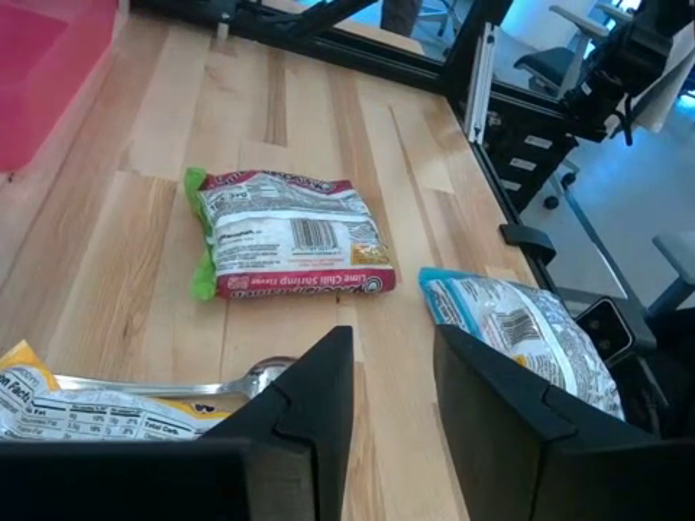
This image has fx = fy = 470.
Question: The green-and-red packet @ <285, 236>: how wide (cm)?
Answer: Roughly 11.9 cm.

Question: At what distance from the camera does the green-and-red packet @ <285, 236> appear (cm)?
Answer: Roughly 30.1 cm.

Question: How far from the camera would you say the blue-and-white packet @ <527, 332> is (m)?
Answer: Roughly 0.312 m.

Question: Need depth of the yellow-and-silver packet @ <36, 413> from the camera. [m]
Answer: Roughly 0.187 m.

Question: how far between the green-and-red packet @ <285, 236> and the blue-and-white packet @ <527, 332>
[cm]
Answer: Roughly 17.1 cm.

